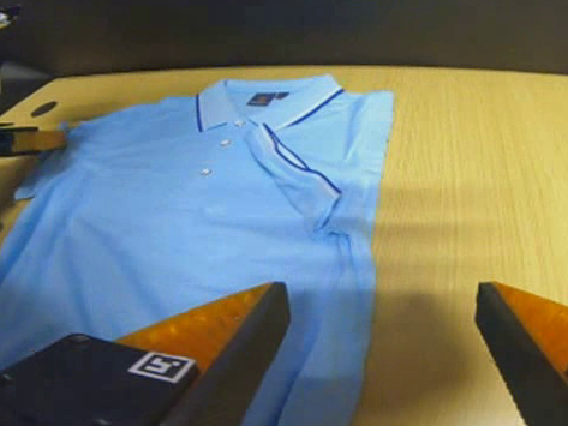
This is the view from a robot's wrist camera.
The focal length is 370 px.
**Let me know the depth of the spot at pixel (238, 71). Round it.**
approximately 0.51 metres

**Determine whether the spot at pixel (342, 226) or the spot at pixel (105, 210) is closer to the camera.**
the spot at pixel (342, 226)

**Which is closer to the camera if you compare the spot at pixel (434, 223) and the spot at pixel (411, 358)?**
the spot at pixel (411, 358)

